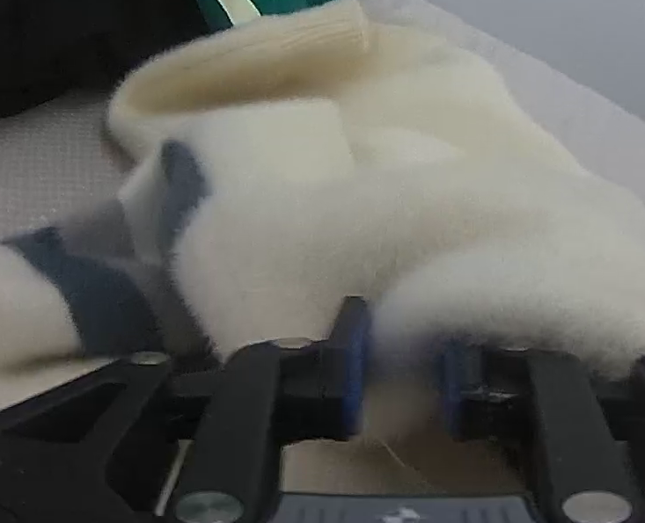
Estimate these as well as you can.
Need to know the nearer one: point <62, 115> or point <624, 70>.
point <62, 115>
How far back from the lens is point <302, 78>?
44 centimetres
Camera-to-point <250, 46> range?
41 centimetres
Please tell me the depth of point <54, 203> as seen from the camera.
34 centimetres
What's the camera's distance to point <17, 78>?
32 centimetres
